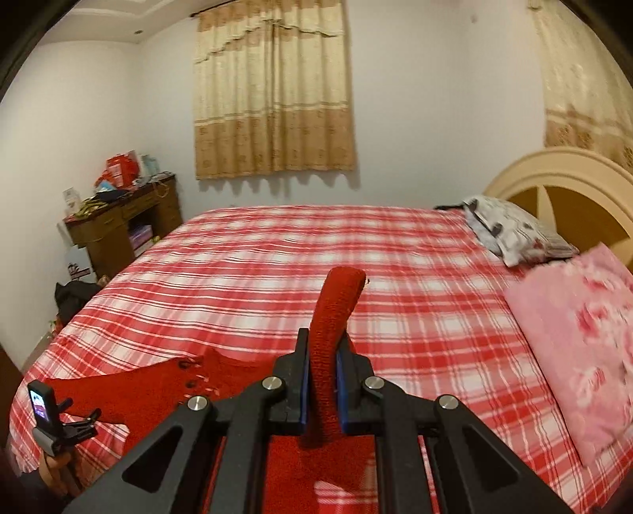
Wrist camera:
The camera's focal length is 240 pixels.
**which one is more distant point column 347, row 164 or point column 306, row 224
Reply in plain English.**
Point column 347, row 164 is further.

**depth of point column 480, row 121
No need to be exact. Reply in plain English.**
I'd say 145 cm.

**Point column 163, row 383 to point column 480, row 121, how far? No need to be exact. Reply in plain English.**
I get 254 cm.

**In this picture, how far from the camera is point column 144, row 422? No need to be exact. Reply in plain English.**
Approximately 30 cm.

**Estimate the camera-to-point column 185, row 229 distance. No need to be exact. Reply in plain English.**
115 cm.

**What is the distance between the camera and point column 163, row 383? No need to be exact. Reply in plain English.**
About 39 cm.

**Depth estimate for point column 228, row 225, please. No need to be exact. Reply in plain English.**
Looks like 113 cm.

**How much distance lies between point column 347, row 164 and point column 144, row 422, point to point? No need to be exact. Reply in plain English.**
Close to 203 cm.

